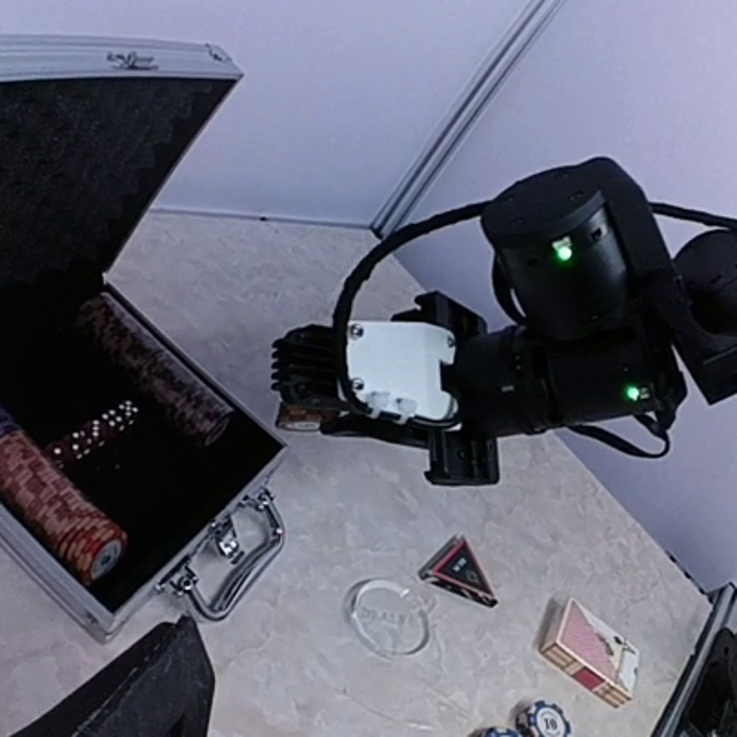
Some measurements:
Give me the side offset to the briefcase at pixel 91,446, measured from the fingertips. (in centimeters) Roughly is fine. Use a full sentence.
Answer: Taken left-right from the claw, the briefcase at pixel 91,446 is located 23 centimeters to the left.
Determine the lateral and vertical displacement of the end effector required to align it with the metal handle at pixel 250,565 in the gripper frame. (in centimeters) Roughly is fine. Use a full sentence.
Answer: In the gripper frame, pointing the fingers straight at the metal handle at pixel 250,565 calls for a shift of 14 centimeters to the left and 21 centimeters down.
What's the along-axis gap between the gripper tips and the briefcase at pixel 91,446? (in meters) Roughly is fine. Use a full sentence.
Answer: The fingertips would draw even with the briefcase at pixel 91,446 after a forward move of 0.23 meters.
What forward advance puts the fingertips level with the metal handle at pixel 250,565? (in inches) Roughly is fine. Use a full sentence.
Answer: The forward offset of the metal handle at pixel 250,565 from the gripper's fingertips along the tool axis is 9 inches.
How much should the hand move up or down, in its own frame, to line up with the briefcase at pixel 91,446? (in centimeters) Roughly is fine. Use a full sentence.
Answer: The up/down offset of the briefcase at pixel 91,446 from the tool axis, in the gripper's frame, is 13 centimeters down.
